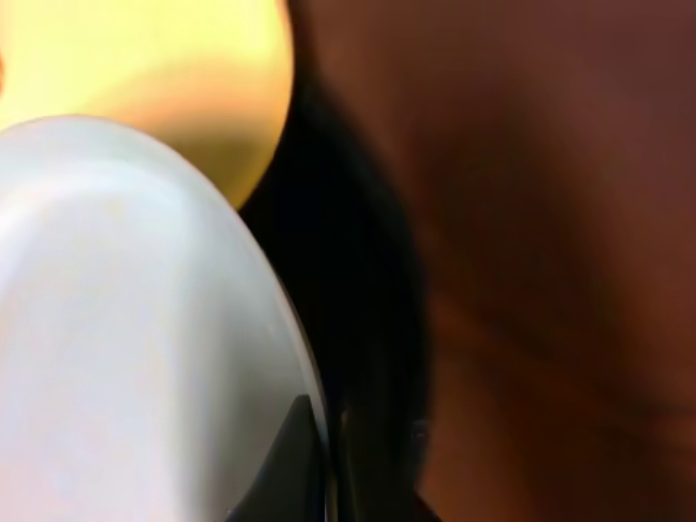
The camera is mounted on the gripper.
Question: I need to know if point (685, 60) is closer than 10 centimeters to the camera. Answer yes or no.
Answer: No.

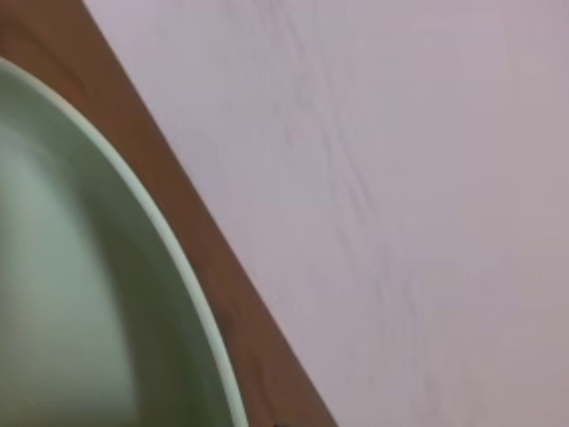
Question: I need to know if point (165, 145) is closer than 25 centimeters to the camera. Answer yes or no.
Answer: No.

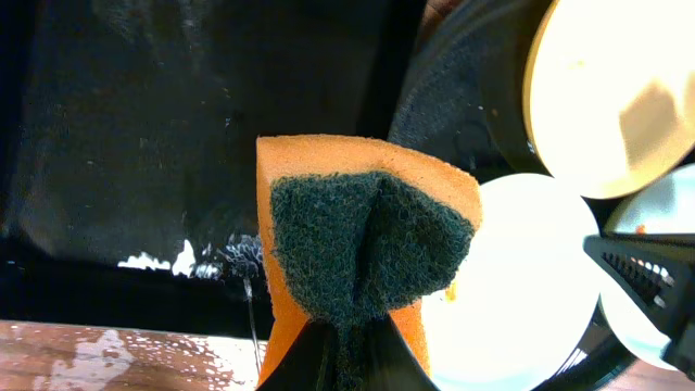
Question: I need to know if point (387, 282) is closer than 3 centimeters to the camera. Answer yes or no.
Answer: No.

